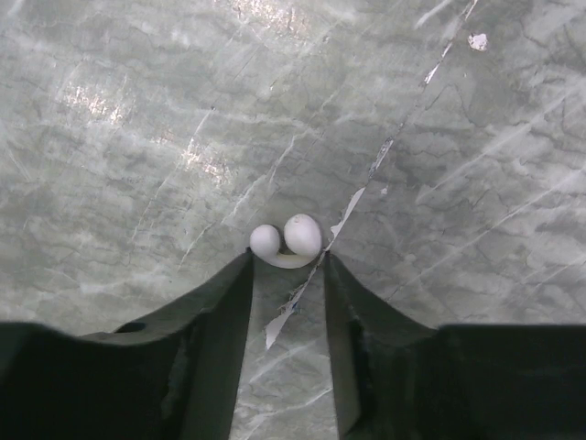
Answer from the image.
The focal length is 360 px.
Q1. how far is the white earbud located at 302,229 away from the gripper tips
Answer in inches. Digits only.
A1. 0.6

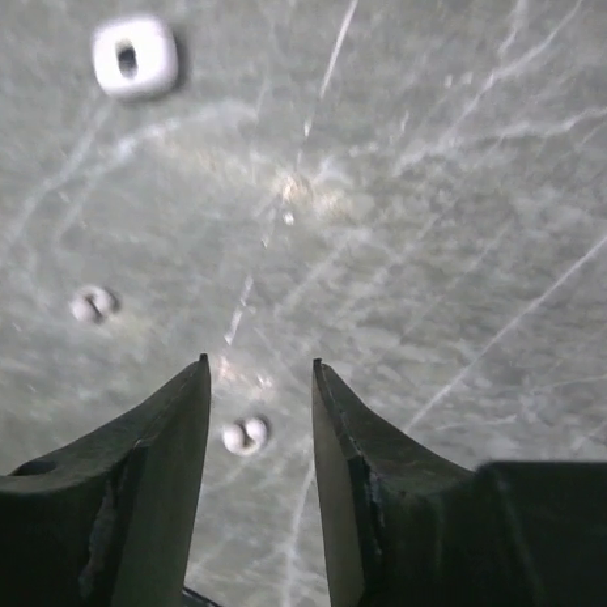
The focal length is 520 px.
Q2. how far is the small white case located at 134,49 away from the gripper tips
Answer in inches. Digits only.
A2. 10.1

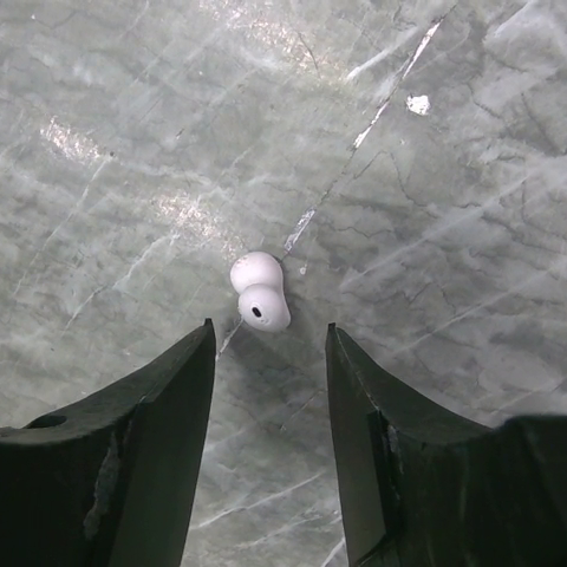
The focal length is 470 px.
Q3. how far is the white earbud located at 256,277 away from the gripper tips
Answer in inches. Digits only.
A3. 0.8

